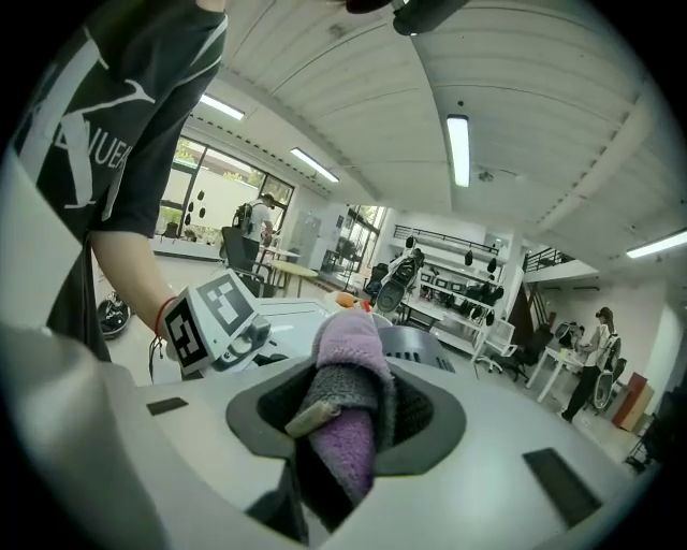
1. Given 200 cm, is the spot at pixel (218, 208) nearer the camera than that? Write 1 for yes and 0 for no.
0
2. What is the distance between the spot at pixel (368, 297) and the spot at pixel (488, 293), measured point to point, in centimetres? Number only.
261.9
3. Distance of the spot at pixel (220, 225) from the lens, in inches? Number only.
136.6
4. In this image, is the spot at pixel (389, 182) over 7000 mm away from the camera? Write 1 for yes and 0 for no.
0
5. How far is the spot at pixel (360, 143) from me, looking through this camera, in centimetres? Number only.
228.2
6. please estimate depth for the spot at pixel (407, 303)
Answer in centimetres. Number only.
236.3
